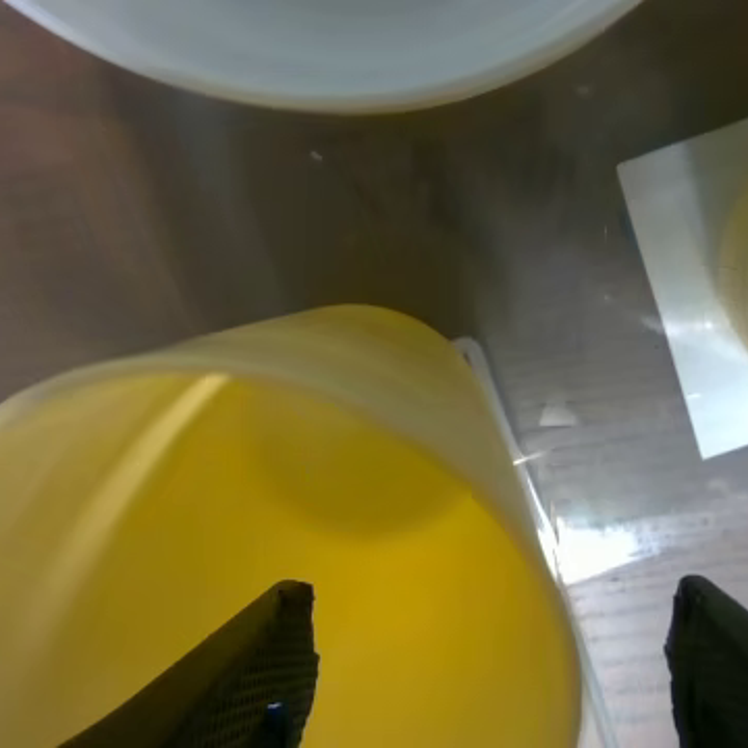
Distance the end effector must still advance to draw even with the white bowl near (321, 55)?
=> 8.4 centimeters from the fingertips.
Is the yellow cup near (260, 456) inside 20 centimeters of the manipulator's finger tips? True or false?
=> true
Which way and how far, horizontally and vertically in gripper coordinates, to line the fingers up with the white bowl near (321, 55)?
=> It's 3.2 centimeters to the left and 7.1 centimeters up.
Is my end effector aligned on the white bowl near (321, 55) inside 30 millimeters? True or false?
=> false
